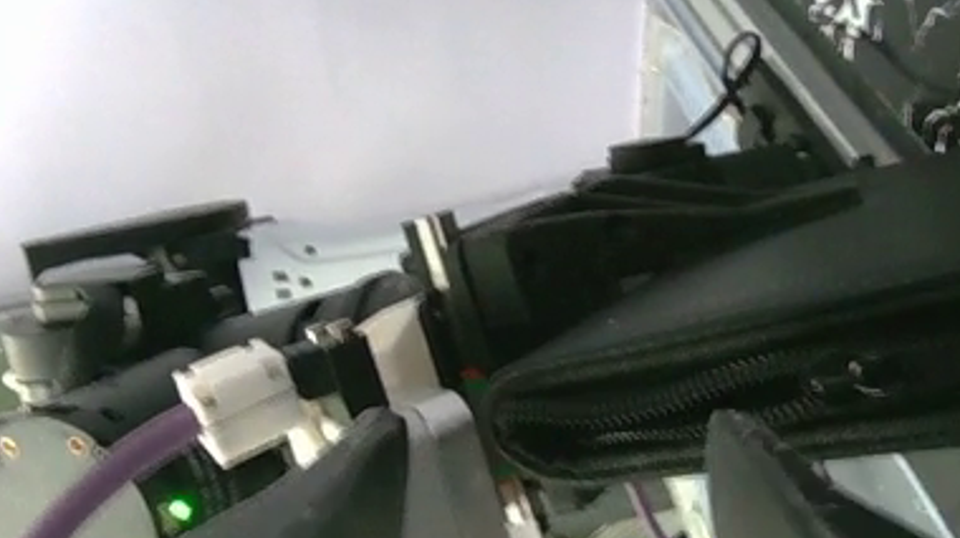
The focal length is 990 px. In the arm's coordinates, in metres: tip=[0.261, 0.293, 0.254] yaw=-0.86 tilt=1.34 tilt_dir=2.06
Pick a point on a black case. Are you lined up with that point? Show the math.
Black case: at (918, 316)
Spot straight below the gripper: (798, 362)
Gap right in the picture ≈ 0.003 m
Gap up in the picture ≈ 0.008 m
Picture right, in the arm's axes = (cos(yaw), sin(yaw)) = (cos(-0.86), sin(-0.86)) = (0.652, -0.758)
Picture up, in the arm's axes = (-sin(yaw), cos(yaw)) = (0.758, 0.652)
Move = gap right × picture right + gap up × picture up = 0.003 × (0.652, -0.758) + 0.008 × (0.758, 0.652) = (0.008, 0.003) m
New position = tip + move = (0.261, 0.293) + (0.008, 0.003) = (0.269, 0.296) m
Length of the move = √(0.008² + 0.003²) = 0.009 m
Lined up (within 0.02 m)? 0.009 < 0.02, so yes
